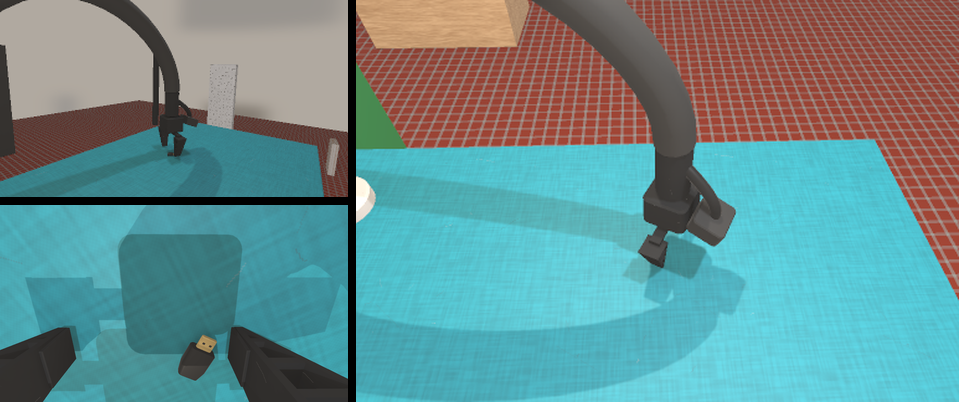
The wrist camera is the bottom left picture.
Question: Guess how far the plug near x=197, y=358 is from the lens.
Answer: Around 0.089 metres.

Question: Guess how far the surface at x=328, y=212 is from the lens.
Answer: Around 0.074 metres.

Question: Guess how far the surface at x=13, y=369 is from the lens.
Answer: Around 0.057 metres.

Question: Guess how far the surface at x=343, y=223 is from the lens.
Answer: Around 0.075 metres.

